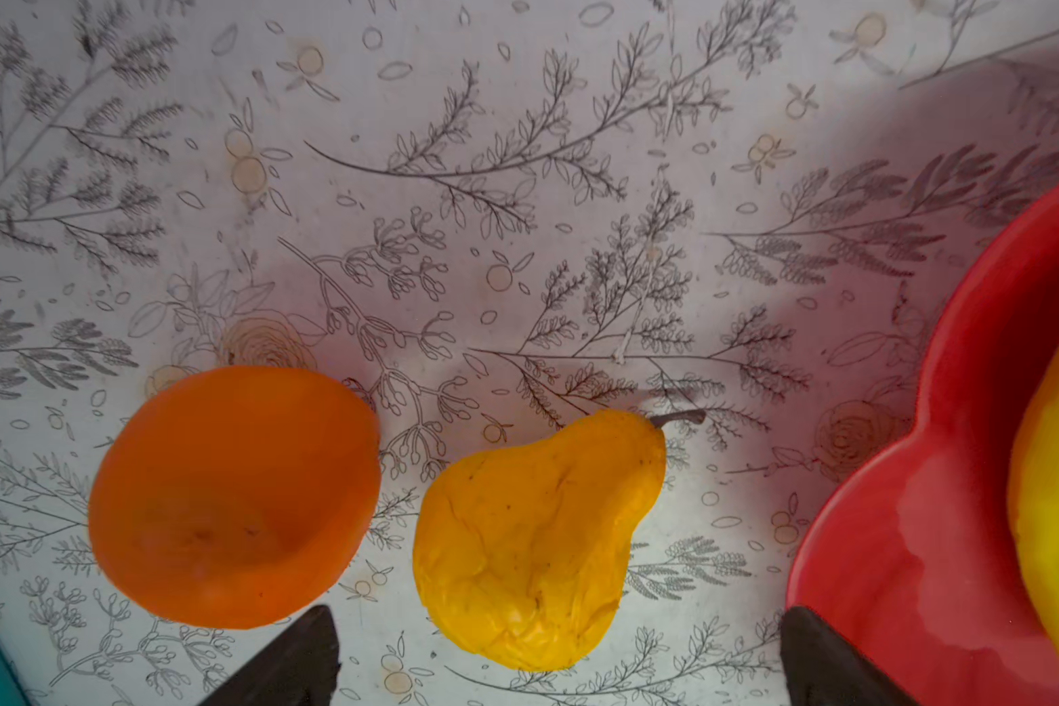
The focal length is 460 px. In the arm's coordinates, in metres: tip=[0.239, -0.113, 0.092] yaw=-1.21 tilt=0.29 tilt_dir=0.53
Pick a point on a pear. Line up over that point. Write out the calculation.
Pear: at (534, 545)
Spot straight below the gripper: (575, 532)
Error right in the picture ≈ -0.011 m
Error up in the picture ≈ -0.002 m
Picture right, in the arm's axes = (cos(yaw), sin(yaw)) = (cos(-1.21), sin(-1.21)) = (0.353, -0.936)
Picture up, in the arm's axes = (-sin(yaw), cos(yaw)) = (0.936, 0.353)
Move = error right * picture right + error up * picture up = -0.011 * (0.353, -0.936) + (-0.002) * (0.936, 0.353) = (-0.006, 0.010) m
Target = tip + move = (0.239, -0.113) + (-0.006, 0.010) = (0.233, -0.103) m
Distance to move = sqrt((-0.006)^2 + 0.010^2) = 0.012 m
Lined up to begin with (within 0.02 m)? 0.012 < 0.02, so yes
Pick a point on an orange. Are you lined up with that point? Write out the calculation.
Orange: at (232, 494)
Spot straight below the gripper: (575, 532)
Error right in the picture ≈ -0.090 m
Error up in the picture ≈ 0.013 m
Picture right, in the arm's axes = (cos(yaw), sin(yaw)) = (cos(-1.21), sin(-1.21)) = (0.353, -0.936)
Picture up, in the arm's axes = (-sin(yaw), cos(yaw)) = (0.936, 0.353)
Move = error right * picture right + error up * picture up = -0.090 * (0.353, -0.936) + 0.013 * (0.936, 0.353) = (-0.020, 0.089) m
Target = tip + move = (0.239, -0.113) + (-0.020, 0.089) = (0.219, -0.024) m
Distance to move = sqrt((-0.020)^2 + 0.089^2) = 0.091 m
Lined up (within 0.02 m)? 0.091 >= 0.02, so no
